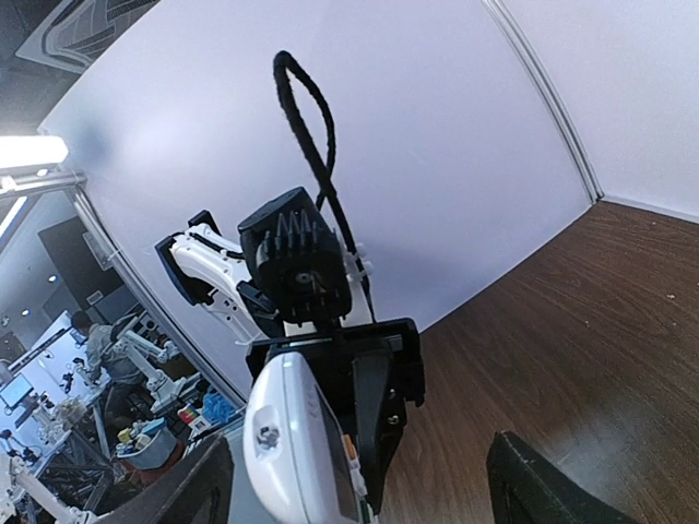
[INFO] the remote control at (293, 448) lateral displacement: Left 14 millimeters
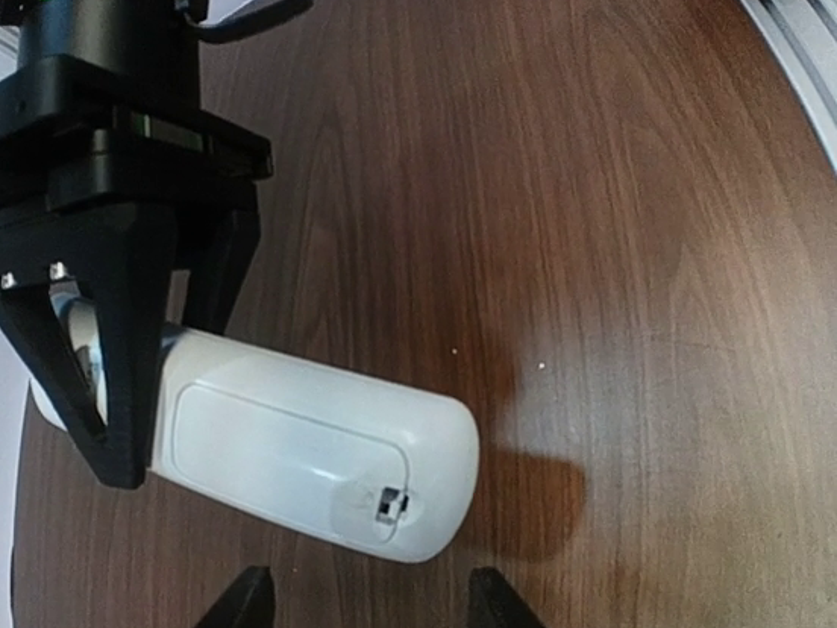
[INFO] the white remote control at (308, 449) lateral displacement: Left 15 millimeters
